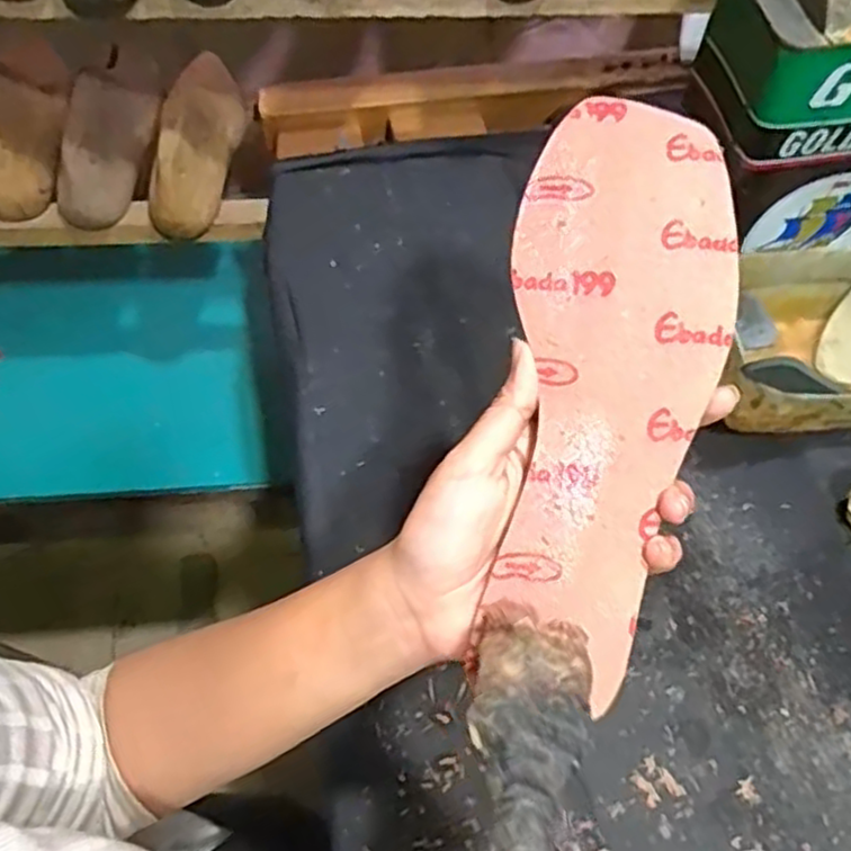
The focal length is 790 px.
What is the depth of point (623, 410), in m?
0.293
